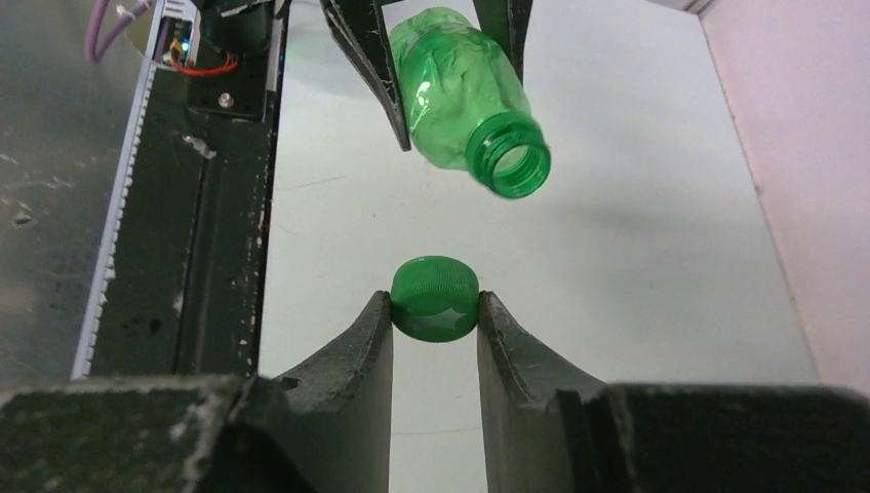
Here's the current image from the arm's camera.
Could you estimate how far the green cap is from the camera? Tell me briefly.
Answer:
13.0 centimeters, roughly.
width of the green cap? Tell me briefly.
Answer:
2.6 centimeters or so.
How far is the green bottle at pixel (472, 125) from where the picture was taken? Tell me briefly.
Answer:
17.6 centimeters from the camera.
